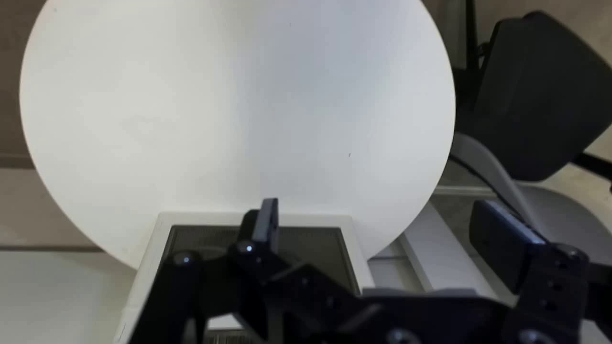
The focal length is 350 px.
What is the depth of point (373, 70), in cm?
71.0
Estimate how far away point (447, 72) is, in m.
0.729
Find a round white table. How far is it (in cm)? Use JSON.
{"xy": [239, 104], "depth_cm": 72.0}
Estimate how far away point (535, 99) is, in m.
1.390
